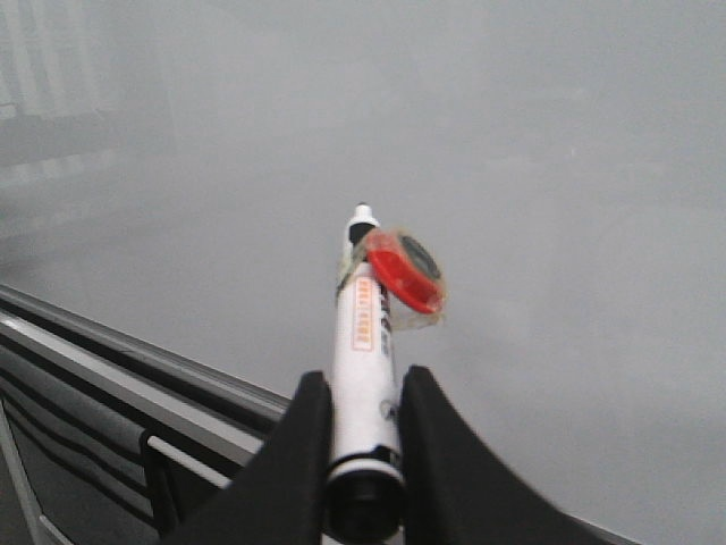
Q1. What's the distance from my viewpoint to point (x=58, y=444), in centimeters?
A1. roughly 66.9 cm

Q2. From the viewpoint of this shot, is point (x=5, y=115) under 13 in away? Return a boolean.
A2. false

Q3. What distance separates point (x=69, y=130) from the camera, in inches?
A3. roughly 17.5 in

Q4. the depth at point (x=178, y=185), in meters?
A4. roughly 0.369 m

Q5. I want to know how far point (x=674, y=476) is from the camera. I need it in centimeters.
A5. roughly 21.9 cm

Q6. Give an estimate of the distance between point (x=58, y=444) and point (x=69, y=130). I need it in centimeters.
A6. roughly 41.6 cm

